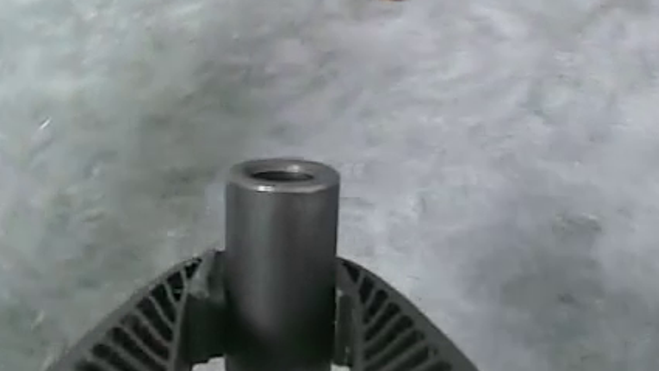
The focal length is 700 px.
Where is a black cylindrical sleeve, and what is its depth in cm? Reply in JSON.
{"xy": [281, 253], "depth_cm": 11.9}
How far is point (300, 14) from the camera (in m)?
0.271
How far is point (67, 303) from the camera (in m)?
0.240
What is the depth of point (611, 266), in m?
0.212
